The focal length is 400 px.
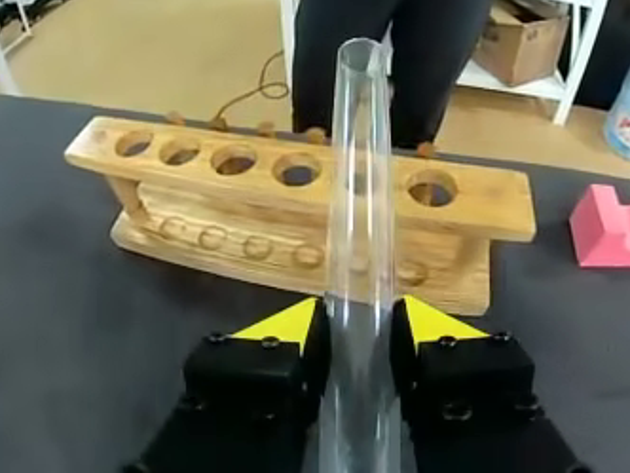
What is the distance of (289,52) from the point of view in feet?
4.696

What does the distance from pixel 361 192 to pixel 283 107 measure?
1.486 m

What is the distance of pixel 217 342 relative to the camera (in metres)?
0.088

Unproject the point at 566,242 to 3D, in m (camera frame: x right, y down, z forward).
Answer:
(0.169, 0.011, 0.235)

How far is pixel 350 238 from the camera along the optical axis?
0.395ft

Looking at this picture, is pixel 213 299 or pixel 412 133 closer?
pixel 213 299

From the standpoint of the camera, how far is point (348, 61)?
0.522 feet

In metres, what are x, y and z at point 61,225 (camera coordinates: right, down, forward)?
(-0.196, 0.002, 0.266)

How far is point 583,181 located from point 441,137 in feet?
3.770

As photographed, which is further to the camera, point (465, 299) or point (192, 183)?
point (465, 299)

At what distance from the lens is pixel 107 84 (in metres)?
1.702

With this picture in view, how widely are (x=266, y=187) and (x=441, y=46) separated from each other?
645 mm

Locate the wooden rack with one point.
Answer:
(287,202)

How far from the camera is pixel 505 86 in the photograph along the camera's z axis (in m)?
1.277

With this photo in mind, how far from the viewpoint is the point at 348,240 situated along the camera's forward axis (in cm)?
12.1

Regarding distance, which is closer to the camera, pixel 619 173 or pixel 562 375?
pixel 562 375

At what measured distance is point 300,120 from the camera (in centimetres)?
84.3

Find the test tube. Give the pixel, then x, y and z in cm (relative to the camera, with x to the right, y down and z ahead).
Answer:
(357, 190), at (1.3, -1.4, 12.6)

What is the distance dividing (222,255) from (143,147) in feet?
0.251
